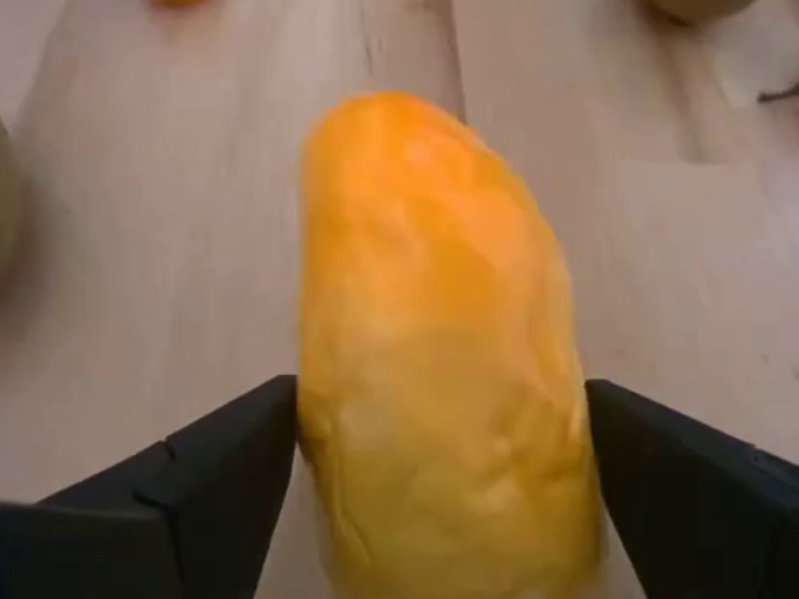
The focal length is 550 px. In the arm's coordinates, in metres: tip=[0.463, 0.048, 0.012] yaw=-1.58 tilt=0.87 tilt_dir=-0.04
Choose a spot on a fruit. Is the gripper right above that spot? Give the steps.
Fruit: pixel (438, 335)
Where the gripper would land: (454, 398)
Error right in the picture ≈ -0.005 m
Error up in the picture ≈ 0.003 m
Picture right, in the arm's axes = (cos(yaw), sin(yaw)) = (cos(-1.58), sin(-1.58)) = (-0.009, -1.000)
Picture up, in the arm's axes = (-sin(yaw), cos(yaw)) = (1.000, -0.009)
Move = error right × picture right + error up × picture up = -0.005 × (-0.009, -1.000) + 0.003 × (1.000, -0.009) = (0.003, 0.005) m
New position = tip + move = (0.463, 0.048) + (0.003, 0.005) = (0.466, 0.053) m
Length of the move = √(0.003² + 0.005²) = 0.006 m
Lined up (within 0.02 m)? 0.006 < 0.02, so yes
